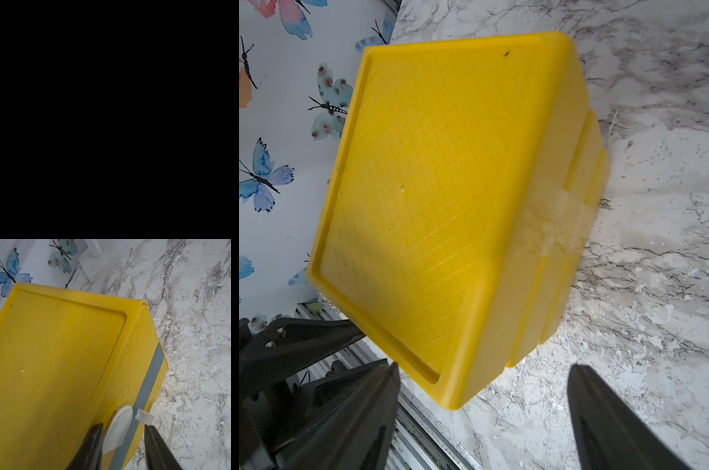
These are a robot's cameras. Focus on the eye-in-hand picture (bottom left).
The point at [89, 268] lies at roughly 18.9 inches from the camera.
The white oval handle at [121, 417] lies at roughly 4.1 inches from the camera.
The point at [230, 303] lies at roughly 10.3 inches from the camera.
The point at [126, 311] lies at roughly 3.8 inches from the camera.
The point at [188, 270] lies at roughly 12.8 inches from the camera.
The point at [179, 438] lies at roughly 9.5 inches from the camera.
